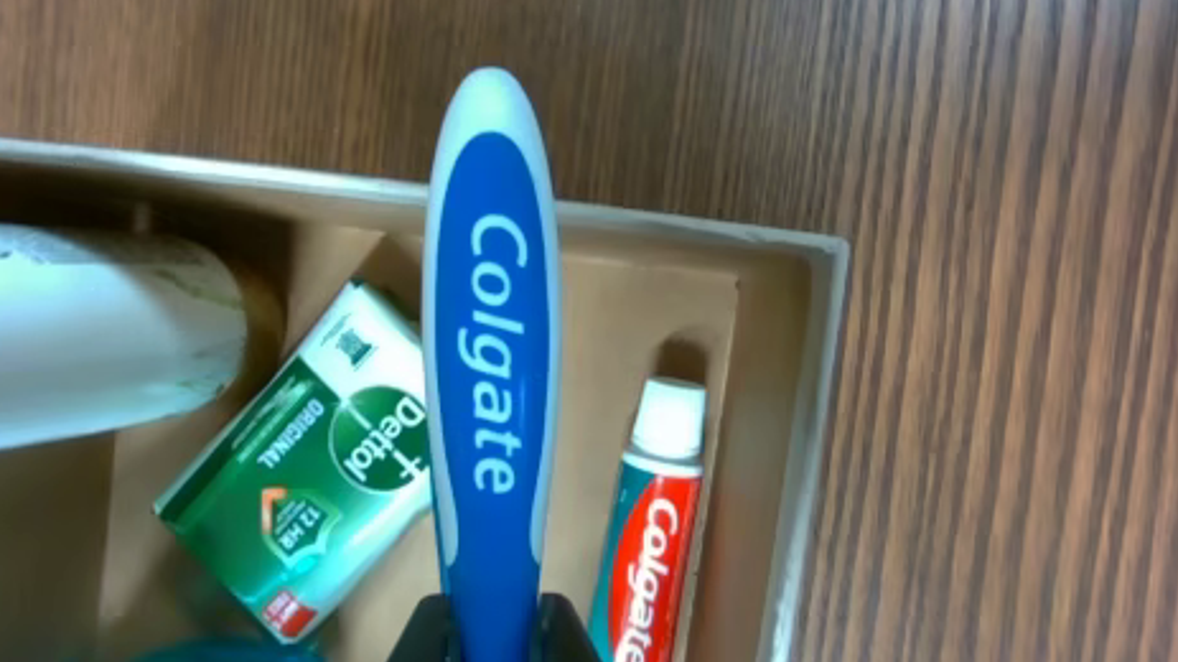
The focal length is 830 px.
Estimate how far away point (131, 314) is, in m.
0.163
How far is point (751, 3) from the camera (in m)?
0.220
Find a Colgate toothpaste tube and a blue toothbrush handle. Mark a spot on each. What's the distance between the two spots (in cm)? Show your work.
Colgate toothpaste tube: pixel (657, 497), depth ≈ 21.2 cm
Blue toothbrush handle: pixel (492, 222), depth ≈ 7.6 cm
Difference across the image ≈ 6.5 cm
Depth difference = 21.2 - 7.6 = 13.6 cm
Distance = √(difference across the image² + depth difference²) = √(6.5² + 13.6²) = 15.1 cm
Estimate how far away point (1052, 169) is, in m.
0.210
